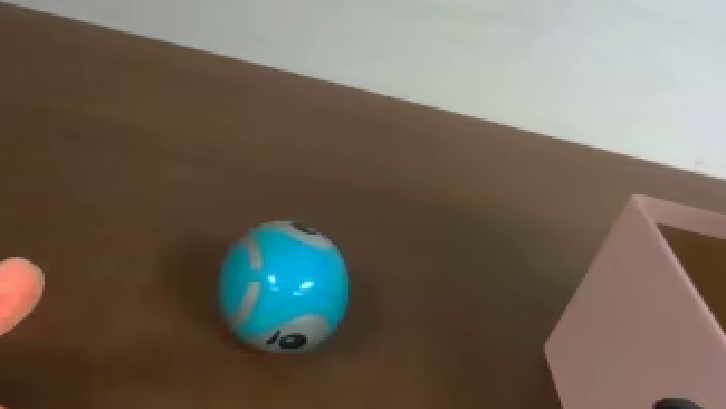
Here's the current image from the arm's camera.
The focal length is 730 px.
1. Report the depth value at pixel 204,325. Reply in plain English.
Its depth is about 344 millimeters.
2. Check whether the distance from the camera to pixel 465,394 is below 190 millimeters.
no
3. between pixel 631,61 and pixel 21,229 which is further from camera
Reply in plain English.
It would be pixel 631,61.
